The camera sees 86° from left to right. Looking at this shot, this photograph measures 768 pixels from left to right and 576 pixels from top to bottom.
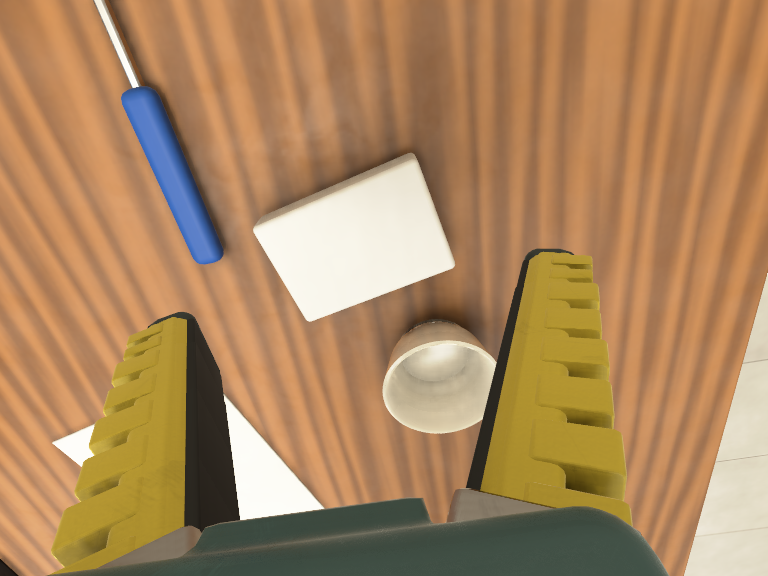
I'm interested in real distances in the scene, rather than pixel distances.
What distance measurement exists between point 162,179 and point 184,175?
0.050 feet

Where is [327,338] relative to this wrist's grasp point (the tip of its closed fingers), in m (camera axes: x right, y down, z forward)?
(-0.045, 0.037, 0.241)

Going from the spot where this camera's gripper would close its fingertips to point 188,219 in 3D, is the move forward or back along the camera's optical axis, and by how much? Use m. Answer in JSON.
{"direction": "forward", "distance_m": 0.167}

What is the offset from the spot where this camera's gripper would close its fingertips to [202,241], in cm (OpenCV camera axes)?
(-13.2, -4.6, 17.5)

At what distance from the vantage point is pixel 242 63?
27.6 cm

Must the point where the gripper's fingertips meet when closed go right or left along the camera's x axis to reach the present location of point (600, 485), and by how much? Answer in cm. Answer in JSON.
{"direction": "right", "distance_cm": 3.9}

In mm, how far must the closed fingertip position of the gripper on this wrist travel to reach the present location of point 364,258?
175

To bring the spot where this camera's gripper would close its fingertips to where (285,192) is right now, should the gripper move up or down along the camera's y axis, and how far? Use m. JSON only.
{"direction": "up", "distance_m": 0.084}

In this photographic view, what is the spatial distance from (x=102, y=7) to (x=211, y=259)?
6.69 inches

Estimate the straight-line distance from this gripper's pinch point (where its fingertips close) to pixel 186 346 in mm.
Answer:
54

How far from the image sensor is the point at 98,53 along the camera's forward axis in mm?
272

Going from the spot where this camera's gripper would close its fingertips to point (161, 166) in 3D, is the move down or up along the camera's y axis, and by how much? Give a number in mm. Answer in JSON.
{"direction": "up", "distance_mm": 96}

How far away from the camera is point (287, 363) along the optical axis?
1.291 ft

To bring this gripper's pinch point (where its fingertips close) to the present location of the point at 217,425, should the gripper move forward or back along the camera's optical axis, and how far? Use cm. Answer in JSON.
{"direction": "back", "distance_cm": 3.2}

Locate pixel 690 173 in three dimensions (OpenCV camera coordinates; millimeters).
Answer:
(236, -88, 317)

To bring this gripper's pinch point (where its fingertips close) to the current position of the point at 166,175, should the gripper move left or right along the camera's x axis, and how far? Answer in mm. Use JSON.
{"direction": "left", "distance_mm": 147}

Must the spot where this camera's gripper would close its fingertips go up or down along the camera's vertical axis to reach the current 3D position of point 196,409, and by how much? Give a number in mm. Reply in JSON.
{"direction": "down", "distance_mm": 17}

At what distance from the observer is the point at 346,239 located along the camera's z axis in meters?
0.304

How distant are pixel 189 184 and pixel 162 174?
1.8cm

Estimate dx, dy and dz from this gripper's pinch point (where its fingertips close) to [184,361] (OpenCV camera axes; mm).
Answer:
(-46, 10, -29)
